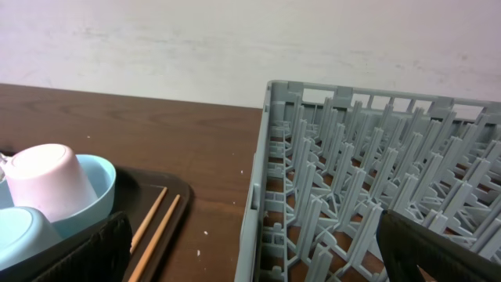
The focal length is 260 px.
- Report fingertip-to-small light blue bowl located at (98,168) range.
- About 29.0 centimetres.
